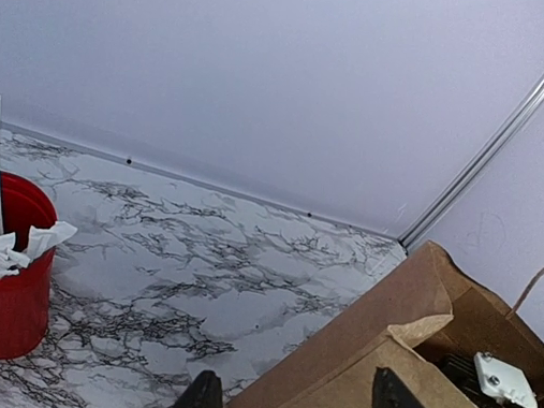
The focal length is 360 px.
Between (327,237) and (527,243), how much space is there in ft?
1.558

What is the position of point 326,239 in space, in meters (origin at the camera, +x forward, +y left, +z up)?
(0.753, -0.115, -0.076)

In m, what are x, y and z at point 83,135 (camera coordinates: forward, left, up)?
(0.571, 0.333, 0.117)

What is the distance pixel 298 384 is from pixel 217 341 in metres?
0.293

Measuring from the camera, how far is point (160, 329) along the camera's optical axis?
0.409 meters

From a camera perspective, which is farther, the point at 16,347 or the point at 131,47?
the point at 131,47

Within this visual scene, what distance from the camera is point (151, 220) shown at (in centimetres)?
53.2

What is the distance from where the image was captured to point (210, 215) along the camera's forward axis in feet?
2.021

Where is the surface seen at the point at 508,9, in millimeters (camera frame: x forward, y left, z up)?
(555, -477, 398)

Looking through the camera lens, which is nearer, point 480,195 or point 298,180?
point 298,180

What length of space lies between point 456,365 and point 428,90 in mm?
631

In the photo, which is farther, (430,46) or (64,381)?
(430,46)

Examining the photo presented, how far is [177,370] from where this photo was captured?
0.378 meters

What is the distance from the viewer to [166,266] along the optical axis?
0.485 m

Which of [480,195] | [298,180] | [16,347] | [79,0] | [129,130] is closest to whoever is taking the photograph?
[16,347]

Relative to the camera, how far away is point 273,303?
0.542 meters

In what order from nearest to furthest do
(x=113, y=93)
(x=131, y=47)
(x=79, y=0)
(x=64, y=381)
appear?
(x=64, y=381) → (x=79, y=0) → (x=131, y=47) → (x=113, y=93)

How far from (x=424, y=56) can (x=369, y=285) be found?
0.470 m

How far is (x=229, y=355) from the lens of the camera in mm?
430

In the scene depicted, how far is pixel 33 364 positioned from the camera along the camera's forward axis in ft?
0.947

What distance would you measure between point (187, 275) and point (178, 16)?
0.378 m

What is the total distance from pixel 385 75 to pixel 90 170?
545mm

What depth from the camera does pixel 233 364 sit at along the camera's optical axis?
42.4 cm
